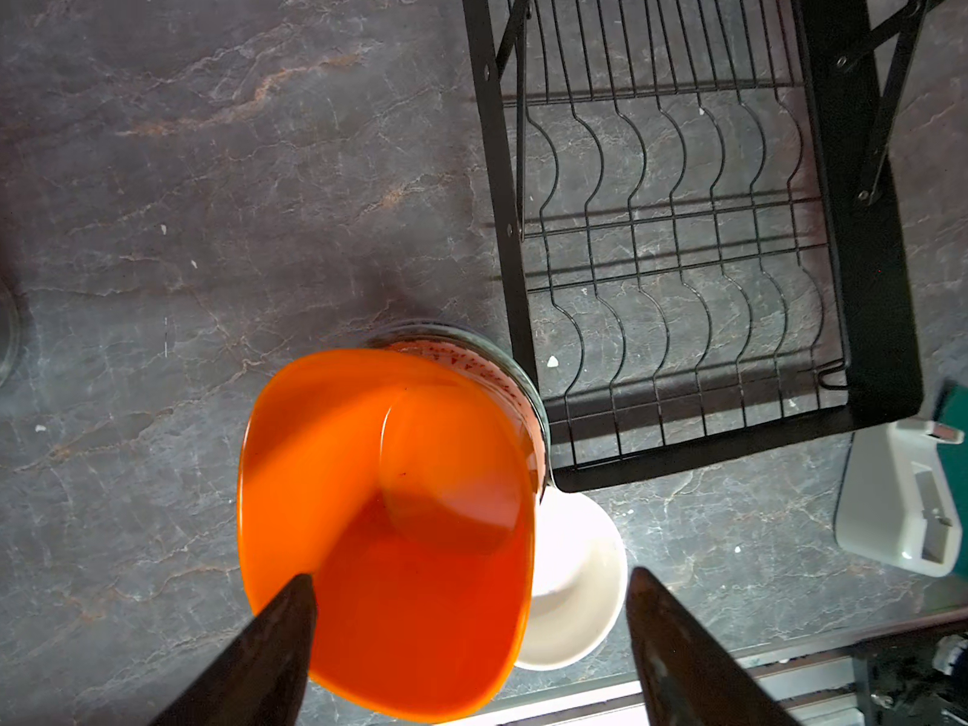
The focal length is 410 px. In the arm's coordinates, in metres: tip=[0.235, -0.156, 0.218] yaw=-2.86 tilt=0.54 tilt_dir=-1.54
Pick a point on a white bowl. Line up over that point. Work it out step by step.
White bowl: at (582, 563)
Where the gripper would land: (424, 451)
Gap right in the image ≈ 0.115 m
Gap up in the image ≈ -0.077 m
Image right, in the arm's axes = (cos(yaw), sin(yaw)) = (cos(-2.86), sin(-2.86)) = (-0.961, -0.278)
Image up, in the arm's axes = (-sin(yaw), cos(yaw)) = (0.278, -0.961)
Move = gap right × image right + gap up × image up = 0.115 × (-0.961, -0.278) + (-0.077) × (0.278, -0.961) = (-0.132, 0.042) m
Goal = tip + move = (0.235, -0.156) + (-0.132, 0.042) = (0.103, -0.114) m
Length of the move = √((-0.132)² + 0.042²) = 0.139 m
Lined up already (within 0.02 m)? 0.139 ≥ 0.02, so no
